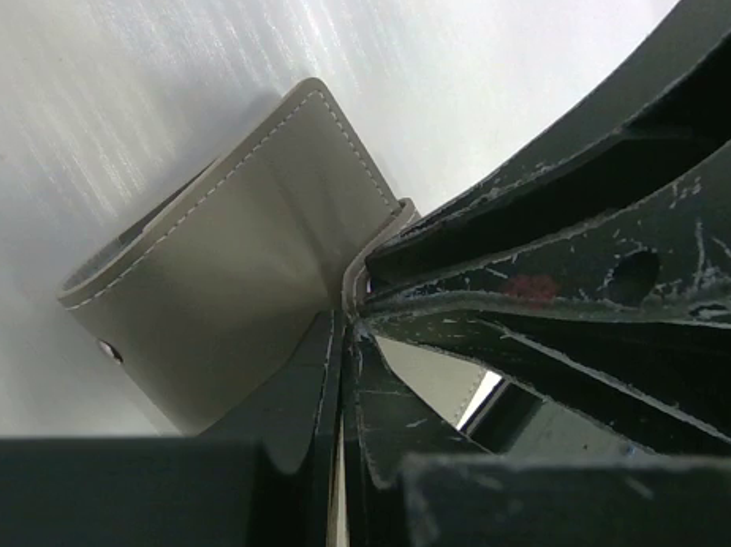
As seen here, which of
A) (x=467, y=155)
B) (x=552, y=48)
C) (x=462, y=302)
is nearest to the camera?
(x=462, y=302)

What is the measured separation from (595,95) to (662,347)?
0.150ft

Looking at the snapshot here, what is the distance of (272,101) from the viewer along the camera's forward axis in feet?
0.500

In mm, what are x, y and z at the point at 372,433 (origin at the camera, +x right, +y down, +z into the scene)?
(1, 20, 80)

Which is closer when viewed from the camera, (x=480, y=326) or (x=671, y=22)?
(x=671, y=22)

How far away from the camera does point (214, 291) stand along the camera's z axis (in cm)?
13.2

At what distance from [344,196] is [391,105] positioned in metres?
0.043

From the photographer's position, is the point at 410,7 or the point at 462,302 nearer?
the point at 462,302

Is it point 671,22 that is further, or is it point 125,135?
point 125,135

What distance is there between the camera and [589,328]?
11.6cm

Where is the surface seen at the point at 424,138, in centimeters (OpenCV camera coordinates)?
(1.8, -4.1, 18.8)

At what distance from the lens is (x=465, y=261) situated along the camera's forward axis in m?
0.123

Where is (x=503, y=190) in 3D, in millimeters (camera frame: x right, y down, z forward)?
(26, -16, 117)

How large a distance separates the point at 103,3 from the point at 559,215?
10.1 centimetres

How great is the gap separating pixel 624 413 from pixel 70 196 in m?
0.121

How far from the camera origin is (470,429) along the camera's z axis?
0.215 meters

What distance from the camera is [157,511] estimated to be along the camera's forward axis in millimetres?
31

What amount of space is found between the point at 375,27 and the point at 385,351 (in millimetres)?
90

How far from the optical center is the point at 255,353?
139 mm

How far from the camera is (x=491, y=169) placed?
0.210m

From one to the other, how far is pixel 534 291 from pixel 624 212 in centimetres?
1.9

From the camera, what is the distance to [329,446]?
0.256 ft

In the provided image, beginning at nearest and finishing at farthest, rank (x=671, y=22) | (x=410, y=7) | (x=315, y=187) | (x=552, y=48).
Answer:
1. (x=671, y=22)
2. (x=315, y=187)
3. (x=410, y=7)
4. (x=552, y=48)
